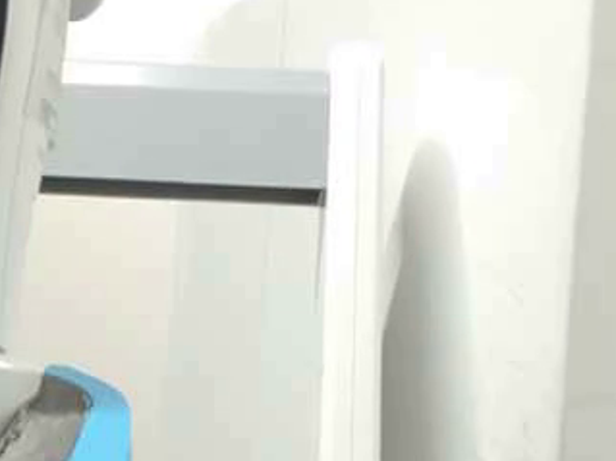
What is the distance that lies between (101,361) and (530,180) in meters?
0.837

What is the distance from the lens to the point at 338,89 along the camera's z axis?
32.4 centimetres

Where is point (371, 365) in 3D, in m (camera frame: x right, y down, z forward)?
(0.022, 0.046, 0.286)

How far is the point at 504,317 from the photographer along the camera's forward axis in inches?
11.94

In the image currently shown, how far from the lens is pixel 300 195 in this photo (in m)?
0.321

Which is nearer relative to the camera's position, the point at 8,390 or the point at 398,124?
the point at 8,390

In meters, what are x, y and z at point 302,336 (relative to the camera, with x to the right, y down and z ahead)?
(-0.003, 0.051, 0.405)

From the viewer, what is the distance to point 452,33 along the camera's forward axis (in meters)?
0.349

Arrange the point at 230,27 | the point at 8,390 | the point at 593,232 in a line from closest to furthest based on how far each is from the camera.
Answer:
1. the point at 8,390
2. the point at 593,232
3. the point at 230,27

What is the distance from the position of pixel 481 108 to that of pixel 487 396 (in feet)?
0.350

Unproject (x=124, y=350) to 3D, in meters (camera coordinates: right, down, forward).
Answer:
(-0.234, 0.153, 1.050)

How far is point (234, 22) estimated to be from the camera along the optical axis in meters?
0.542

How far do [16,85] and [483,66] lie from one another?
0.809 feet

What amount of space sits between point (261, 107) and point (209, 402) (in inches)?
9.43

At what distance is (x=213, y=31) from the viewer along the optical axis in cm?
57.6

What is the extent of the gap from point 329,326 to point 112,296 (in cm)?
81.1

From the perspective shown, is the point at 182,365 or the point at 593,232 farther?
the point at 182,365

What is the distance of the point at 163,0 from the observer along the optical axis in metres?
1.099

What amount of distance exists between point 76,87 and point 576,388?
0.677 feet

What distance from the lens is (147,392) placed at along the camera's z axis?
1.038 metres

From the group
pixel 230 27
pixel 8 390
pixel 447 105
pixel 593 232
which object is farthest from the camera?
pixel 230 27

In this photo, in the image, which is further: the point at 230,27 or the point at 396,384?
the point at 230,27

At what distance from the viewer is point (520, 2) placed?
320 millimetres
